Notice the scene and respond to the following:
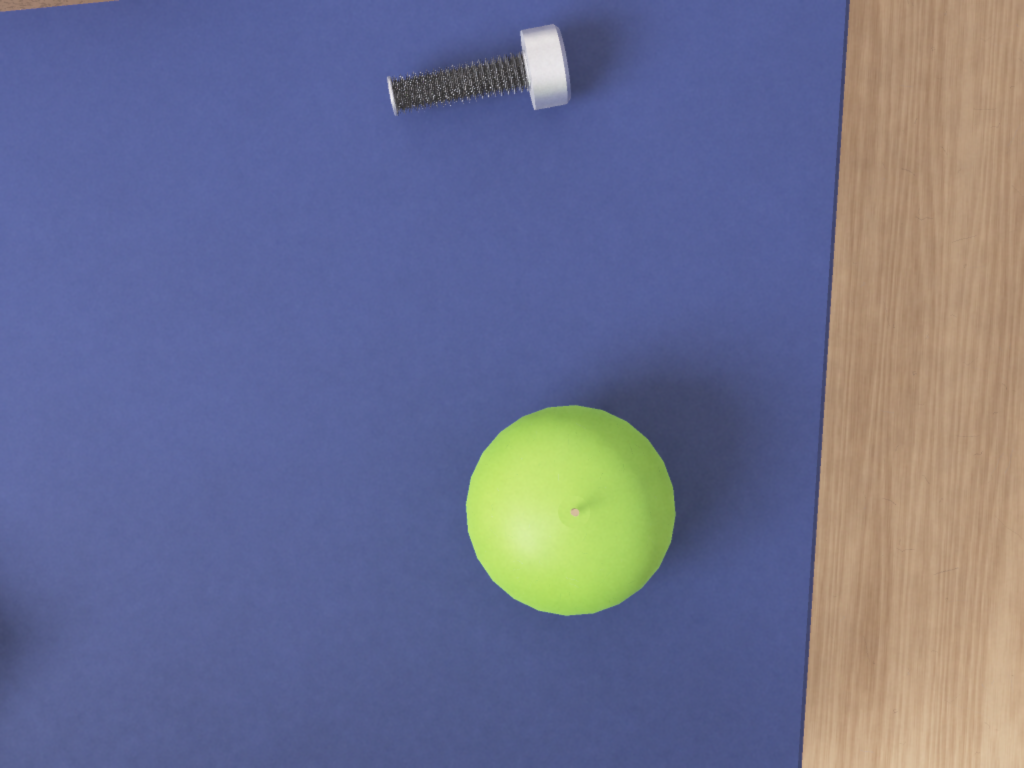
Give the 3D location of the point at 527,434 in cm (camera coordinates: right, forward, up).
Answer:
(0.5, 42.1, -1.7)

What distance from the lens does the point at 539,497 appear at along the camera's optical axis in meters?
0.408

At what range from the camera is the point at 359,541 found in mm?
474

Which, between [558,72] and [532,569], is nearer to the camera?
[532,569]

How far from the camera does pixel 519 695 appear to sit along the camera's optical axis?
1.539 feet

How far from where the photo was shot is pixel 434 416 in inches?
18.81

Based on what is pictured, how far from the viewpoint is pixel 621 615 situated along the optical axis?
471mm

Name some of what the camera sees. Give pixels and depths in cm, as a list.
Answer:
- bolt (524, 70): 46.7 cm

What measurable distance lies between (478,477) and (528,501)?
26 mm

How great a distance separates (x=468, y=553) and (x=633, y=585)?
3.09 inches

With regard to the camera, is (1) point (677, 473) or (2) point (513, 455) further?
(1) point (677, 473)

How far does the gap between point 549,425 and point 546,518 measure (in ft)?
0.111

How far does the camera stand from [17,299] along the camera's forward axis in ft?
1.585

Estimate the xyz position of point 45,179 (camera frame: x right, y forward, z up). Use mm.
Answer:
(-186, 487, 81)

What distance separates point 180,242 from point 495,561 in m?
0.183

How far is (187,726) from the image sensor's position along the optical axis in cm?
47.0

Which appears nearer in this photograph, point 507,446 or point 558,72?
point 507,446

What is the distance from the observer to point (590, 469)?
16.10 inches
